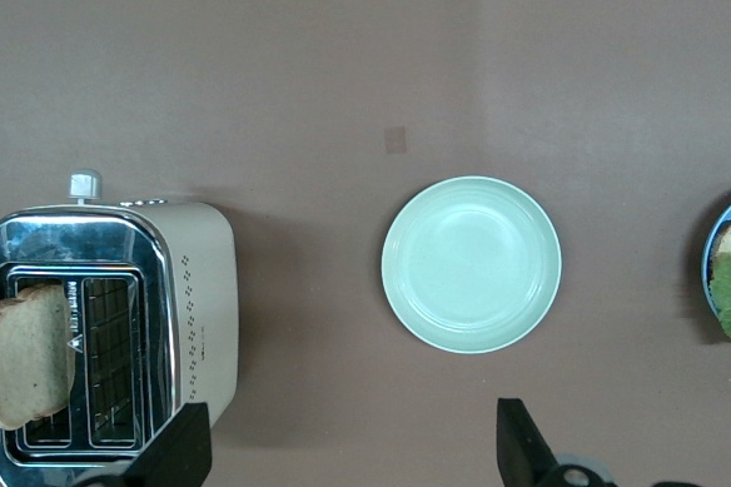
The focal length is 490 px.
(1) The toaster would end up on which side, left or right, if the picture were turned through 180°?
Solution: Right.
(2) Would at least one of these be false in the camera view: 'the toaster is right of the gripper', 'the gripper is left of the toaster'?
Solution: Yes.
